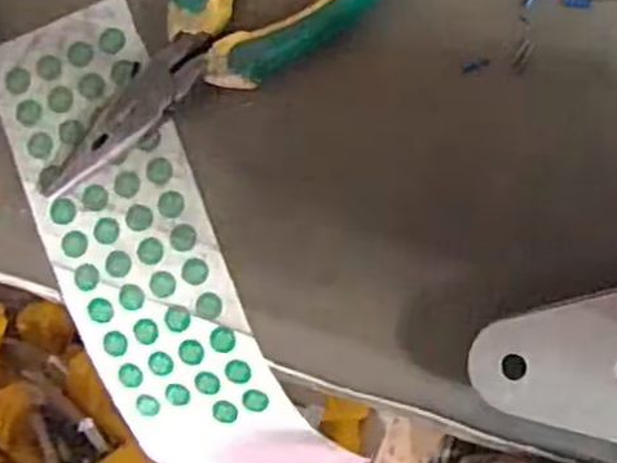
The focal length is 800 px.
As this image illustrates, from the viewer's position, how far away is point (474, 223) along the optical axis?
274mm

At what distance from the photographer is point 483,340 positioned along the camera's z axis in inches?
9.87

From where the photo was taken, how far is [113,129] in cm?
30.5

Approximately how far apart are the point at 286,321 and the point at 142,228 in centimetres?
6.3

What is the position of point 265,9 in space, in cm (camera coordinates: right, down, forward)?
(-1.5, -8.0, 29.6)

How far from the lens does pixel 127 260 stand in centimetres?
31.6

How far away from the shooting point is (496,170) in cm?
27.0

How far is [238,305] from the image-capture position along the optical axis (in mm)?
302

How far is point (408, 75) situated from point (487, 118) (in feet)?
0.102

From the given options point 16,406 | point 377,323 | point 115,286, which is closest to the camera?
point 377,323

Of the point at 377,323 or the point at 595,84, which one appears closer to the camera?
the point at 595,84

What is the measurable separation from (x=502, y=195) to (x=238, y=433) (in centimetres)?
13.6

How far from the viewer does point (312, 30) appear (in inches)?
11.01

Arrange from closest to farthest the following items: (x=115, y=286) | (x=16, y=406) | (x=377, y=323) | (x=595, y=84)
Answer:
(x=595, y=84), (x=377, y=323), (x=115, y=286), (x=16, y=406)

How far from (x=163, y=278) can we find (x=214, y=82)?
74 mm

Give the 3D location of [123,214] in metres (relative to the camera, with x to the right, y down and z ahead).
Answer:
(-0.063, -0.007, 0.314)

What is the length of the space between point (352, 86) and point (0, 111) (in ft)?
0.428

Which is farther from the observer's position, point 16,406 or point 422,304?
point 16,406

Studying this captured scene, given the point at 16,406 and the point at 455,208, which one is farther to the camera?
the point at 16,406

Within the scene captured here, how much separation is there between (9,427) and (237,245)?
3.029 ft

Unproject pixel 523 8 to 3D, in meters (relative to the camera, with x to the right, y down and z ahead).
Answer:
(0.073, -0.077, 0.263)

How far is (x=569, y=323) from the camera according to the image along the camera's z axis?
0.238 metres

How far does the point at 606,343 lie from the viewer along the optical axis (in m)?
0.234
